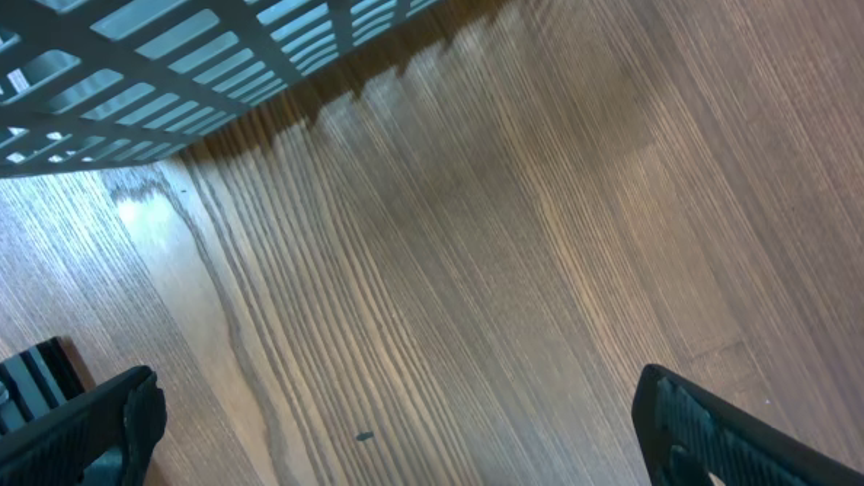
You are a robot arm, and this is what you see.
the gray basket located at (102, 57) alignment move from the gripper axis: 8.6 cm to the left, then 5.6 cm up.
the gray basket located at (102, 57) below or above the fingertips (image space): Above.
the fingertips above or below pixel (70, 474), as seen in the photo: Above.
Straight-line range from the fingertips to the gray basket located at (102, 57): 12.6 cm.
